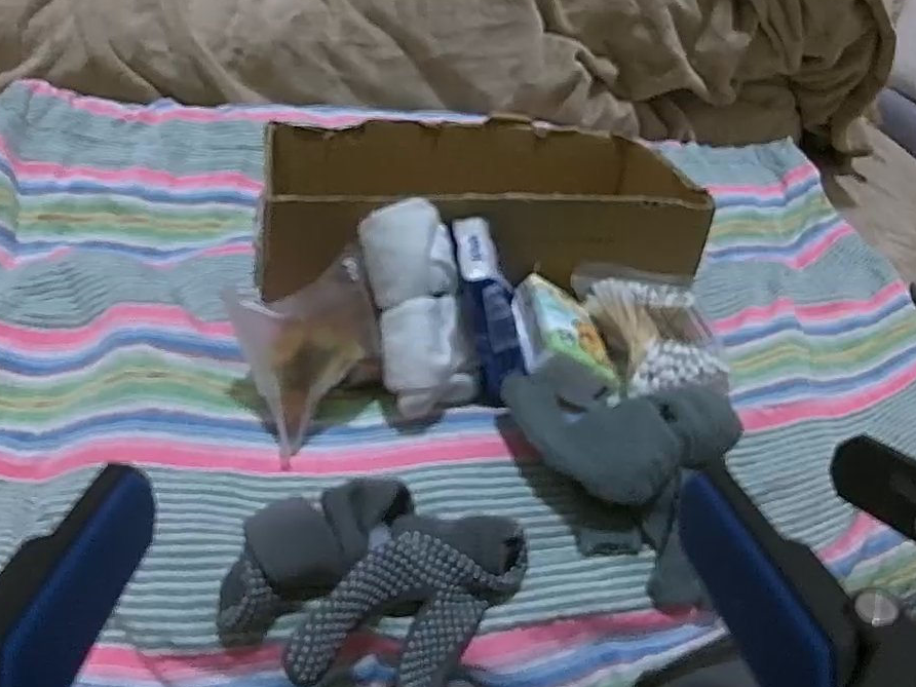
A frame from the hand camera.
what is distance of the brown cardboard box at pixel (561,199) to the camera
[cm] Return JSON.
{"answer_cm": 30.8}
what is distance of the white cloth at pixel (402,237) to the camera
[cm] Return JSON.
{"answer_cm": 26.8}
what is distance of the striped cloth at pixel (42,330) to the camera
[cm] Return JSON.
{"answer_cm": 30.9}
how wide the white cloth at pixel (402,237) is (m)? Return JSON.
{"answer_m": 0.039}
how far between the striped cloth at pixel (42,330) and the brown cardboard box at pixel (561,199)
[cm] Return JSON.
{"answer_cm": 28.9}
